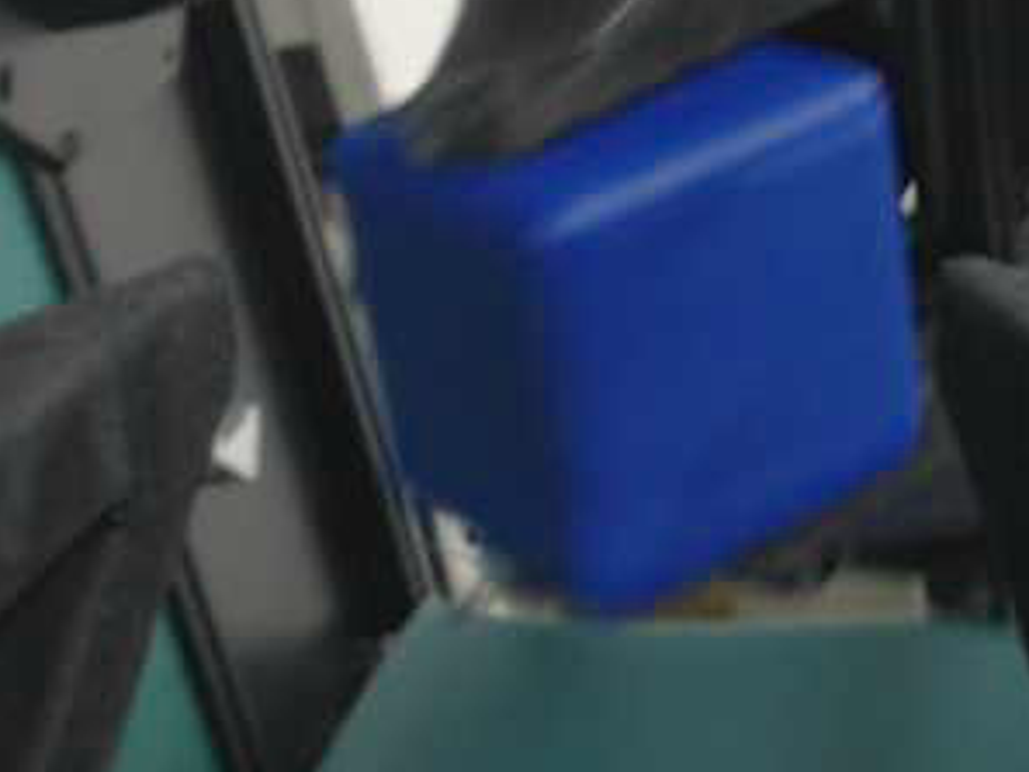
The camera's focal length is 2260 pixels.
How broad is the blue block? Roughly 0.050 m
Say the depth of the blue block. Roughly 0.196 m
